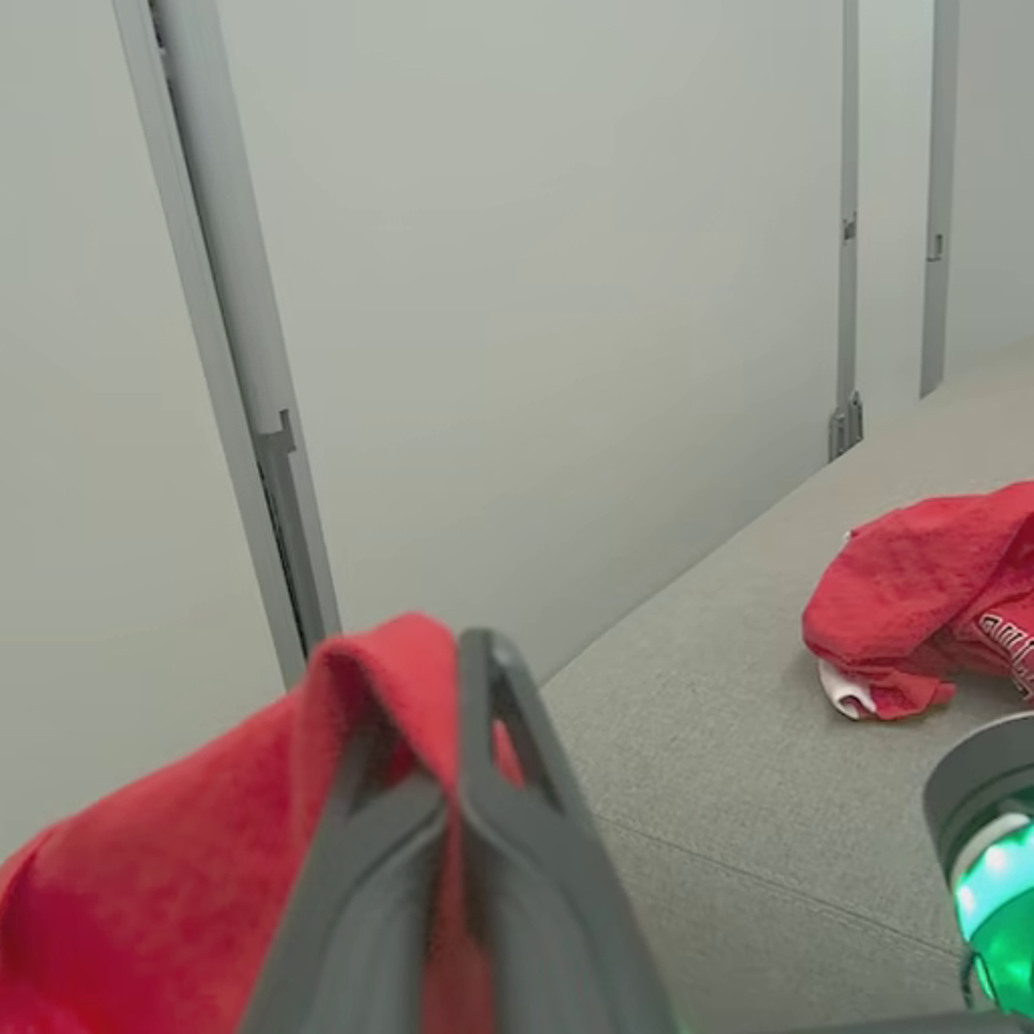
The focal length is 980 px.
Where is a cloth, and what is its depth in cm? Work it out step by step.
Position in the image: (1026, 585)
Edges: (995, 492), (1005, 676)
Span in the image = √((1005 - 995)² + (676 - 492)²) = 184 px
Real span ≈ 9.3 cm
Depth = focal length × real span / span in the image = 980 × 9.3 / 184 = 49.5 cm
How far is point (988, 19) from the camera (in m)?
1.112
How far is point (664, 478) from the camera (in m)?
1.184
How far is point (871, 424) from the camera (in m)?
1.433
